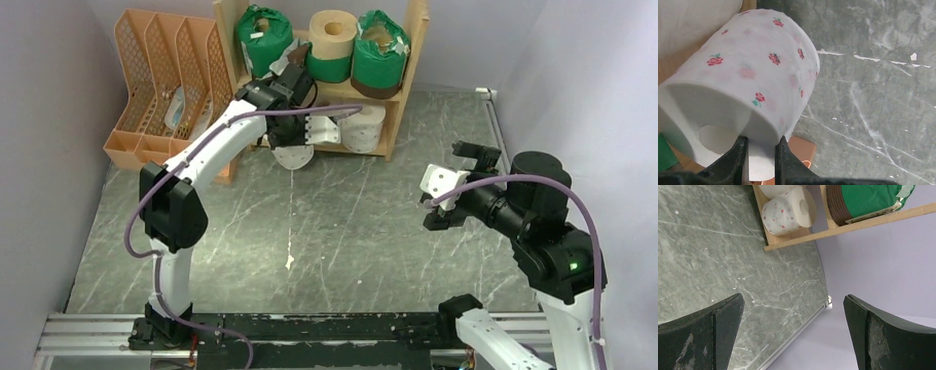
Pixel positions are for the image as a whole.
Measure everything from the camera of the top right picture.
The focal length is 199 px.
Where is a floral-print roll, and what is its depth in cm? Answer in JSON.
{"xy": [749, 88], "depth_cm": 11.2}
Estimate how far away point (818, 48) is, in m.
0.256
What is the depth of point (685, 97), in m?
0.112
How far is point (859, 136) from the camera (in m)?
0.309
